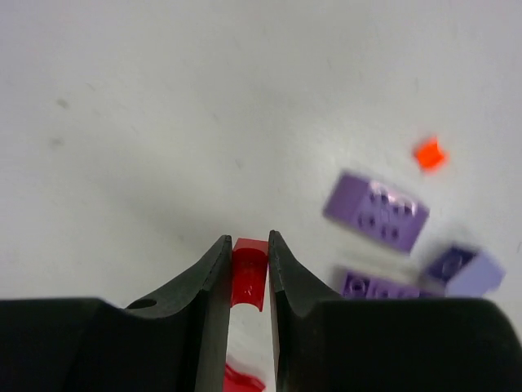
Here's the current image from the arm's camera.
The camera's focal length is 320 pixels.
Operator: To get the larger purple brick at (388, 216) to the horizontal middle of the wrist-camera image, which way does it need to be moved sideways?
Robot: left
Operator: If the larger purple brick at (388, 216) marks the destination, how far should the small purple brick at (361, 286) travel left/right, up/down and forward/back as the camera sees it? [cm] A rough figure will do.
Robot: right by 2 centimeters, up by 4 centimeters and back by 0 centimeters
Operator: The gripper's maximum opening is 1.4 centimeters. Is the larger purple brick at (388, 216) narrow enough to go between the fingers? Yes or no?
Robot: no
